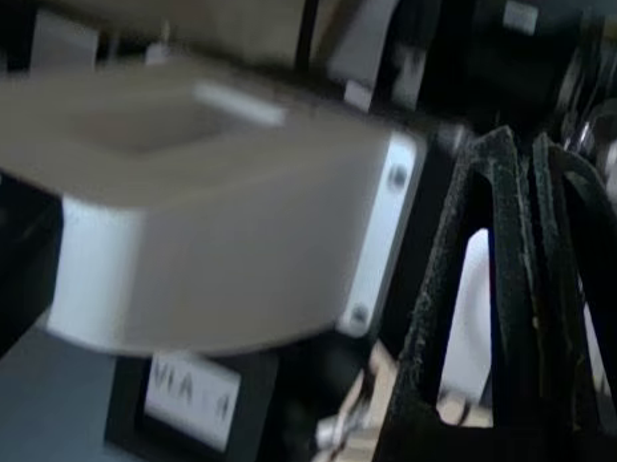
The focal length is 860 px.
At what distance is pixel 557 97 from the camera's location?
0.98 metres

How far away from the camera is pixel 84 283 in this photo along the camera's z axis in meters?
0.36

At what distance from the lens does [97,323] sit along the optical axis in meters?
0.36

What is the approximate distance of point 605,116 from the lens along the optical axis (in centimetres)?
95.9

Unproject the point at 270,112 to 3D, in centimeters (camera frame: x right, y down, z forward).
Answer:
(-2.0, -7.0, 51.5)

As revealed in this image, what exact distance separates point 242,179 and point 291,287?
9.3cm

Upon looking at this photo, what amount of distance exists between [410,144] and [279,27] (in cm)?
99.9

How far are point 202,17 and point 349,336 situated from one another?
108.3 centimetres

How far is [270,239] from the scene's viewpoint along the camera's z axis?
0.44 m

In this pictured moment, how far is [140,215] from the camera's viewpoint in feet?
1.16

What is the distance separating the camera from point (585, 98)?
0.96 meters

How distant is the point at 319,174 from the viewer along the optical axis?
45.7 centimetres

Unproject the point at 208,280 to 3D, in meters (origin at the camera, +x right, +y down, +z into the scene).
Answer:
(-0.044, 0.022, 0.407)

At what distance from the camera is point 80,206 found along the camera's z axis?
0.35 metres

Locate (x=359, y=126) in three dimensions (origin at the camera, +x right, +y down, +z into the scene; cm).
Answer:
(3.2, -6.2, 51.3)
